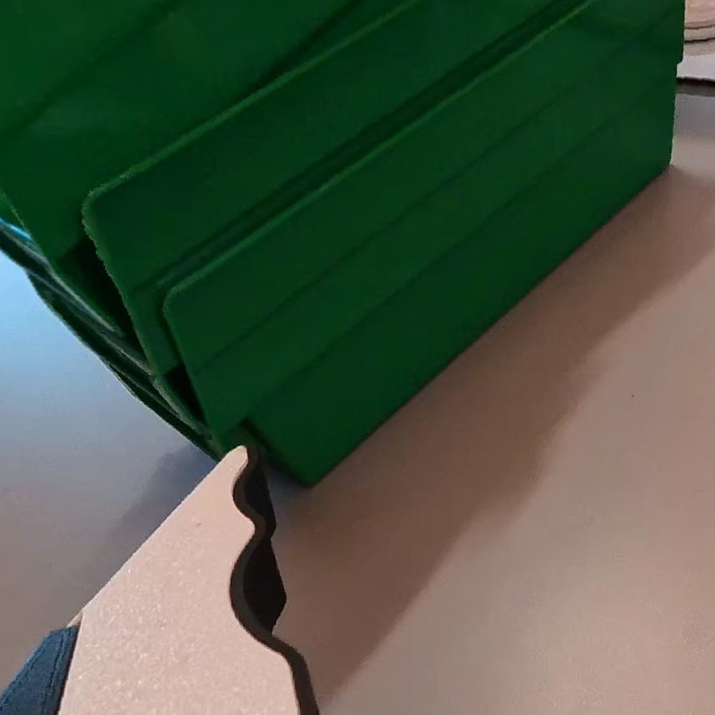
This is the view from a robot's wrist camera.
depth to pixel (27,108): 19 cm.
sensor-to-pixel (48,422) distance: 39 cm.
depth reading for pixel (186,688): 8 cm.
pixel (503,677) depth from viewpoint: 19 cm.
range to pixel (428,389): 30 cm.
